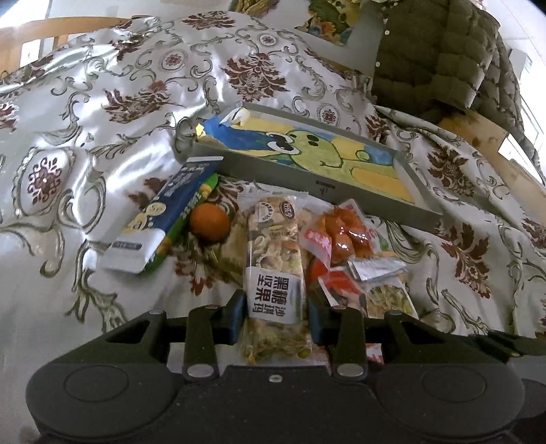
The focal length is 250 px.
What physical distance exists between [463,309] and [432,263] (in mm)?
69

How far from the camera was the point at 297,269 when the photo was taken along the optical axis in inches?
6.13

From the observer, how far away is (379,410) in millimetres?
43

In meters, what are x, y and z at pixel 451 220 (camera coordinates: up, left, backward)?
(0.026, -0.295, -0.357)

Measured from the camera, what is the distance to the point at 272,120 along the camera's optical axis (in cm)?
47.5

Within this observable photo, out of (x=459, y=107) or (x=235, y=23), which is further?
(x=235, y=23)

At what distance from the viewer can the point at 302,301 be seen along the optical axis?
5.58 inches

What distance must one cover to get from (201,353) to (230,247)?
0.462ft

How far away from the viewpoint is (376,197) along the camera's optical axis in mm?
296

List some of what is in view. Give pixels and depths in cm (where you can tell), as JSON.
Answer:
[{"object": "shiny floral tablecloth", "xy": [102, 113], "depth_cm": 29.1}, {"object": "blue-and-white packet", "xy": [164, 219], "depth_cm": 18.1}, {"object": "shallow grey tray", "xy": [341, 188], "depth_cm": 29.5}, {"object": "clear-wrapped nut bar", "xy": [273, 260]}, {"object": "small orange fruit", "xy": [209, 223], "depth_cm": 20.5}]

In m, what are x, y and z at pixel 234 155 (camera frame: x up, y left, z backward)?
(0.092, 0.048, -0.281)

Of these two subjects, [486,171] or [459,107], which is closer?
[486,171]

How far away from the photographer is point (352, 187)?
0.293m

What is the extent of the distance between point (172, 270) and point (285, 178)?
0.169 meters

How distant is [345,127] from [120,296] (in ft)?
1.935

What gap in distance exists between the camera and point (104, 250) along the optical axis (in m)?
0.157

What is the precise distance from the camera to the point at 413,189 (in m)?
0.402
